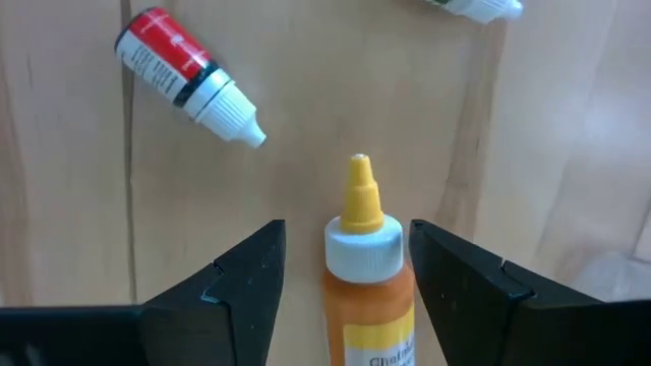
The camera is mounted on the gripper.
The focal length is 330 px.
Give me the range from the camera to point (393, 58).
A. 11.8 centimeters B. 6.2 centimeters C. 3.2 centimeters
A
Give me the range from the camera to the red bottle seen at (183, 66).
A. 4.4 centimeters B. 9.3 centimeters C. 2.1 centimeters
B
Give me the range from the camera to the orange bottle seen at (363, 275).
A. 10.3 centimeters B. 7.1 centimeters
A
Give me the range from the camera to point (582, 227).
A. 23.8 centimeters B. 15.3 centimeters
B
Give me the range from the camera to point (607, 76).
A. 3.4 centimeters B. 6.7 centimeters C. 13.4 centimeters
C
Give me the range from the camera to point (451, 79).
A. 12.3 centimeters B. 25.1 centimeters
A
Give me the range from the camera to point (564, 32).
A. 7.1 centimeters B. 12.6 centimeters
B
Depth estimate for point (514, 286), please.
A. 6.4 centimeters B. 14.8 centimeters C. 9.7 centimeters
A
